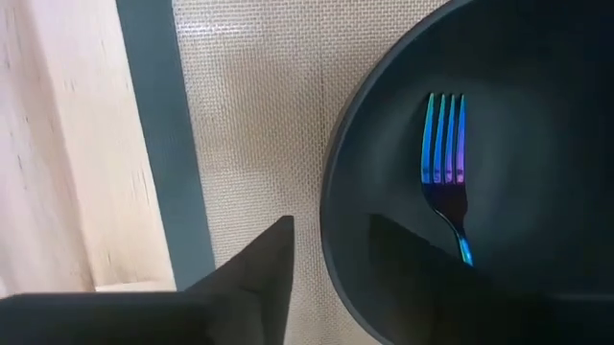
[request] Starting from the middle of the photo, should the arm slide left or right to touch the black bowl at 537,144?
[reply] right
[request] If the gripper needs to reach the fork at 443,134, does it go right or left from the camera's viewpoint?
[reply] right
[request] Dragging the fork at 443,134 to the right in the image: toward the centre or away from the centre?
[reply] away from the centre
